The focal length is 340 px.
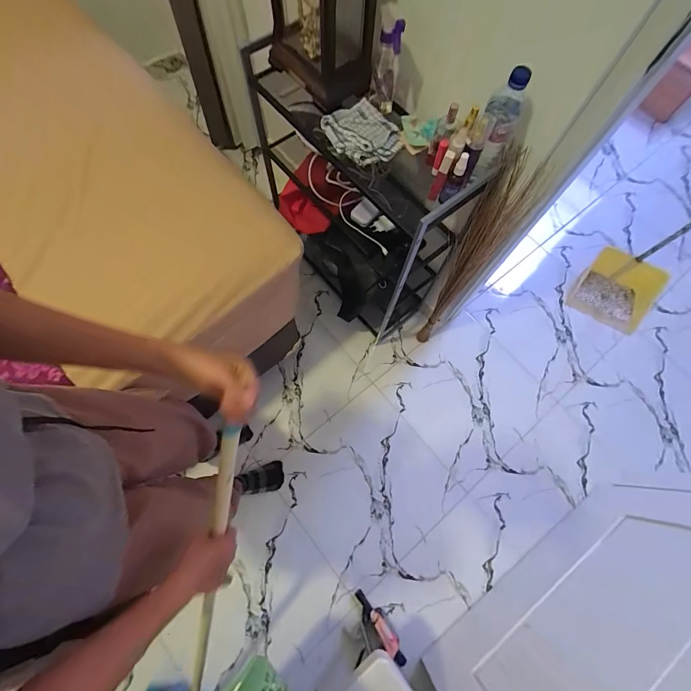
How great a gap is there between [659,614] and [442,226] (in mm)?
982

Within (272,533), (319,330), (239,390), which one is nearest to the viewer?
(239,390)

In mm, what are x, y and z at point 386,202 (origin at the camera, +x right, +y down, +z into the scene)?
(119, -414, 984)

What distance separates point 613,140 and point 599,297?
78.3 cm

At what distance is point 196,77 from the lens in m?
1.232

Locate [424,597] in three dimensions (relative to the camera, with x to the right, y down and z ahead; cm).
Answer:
(24.7, 79.0, 106.1)

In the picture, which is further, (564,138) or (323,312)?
(323,312)

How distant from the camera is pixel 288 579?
1074mm

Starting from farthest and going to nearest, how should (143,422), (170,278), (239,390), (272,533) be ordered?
(272,533), (170,278), (143,422), (239,390)

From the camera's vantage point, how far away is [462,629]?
102.3cm

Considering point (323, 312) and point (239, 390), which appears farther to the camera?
point (323, 312)

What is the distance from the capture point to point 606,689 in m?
0.634

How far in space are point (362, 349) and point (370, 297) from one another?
25.3 cm

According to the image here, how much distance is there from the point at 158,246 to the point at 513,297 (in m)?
1.309

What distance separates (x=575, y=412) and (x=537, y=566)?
21.68 inches

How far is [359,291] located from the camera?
3.786 feet

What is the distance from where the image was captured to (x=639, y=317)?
138.5 centimetres

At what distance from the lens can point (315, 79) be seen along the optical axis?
0.768 m

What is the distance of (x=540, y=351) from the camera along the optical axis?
132.8cm

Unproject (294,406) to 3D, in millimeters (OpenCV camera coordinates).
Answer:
(-187, 223, 1243)

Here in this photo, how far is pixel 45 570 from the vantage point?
30.4 cm

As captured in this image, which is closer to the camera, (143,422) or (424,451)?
(143,422)

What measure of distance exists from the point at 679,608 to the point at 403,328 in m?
1.000
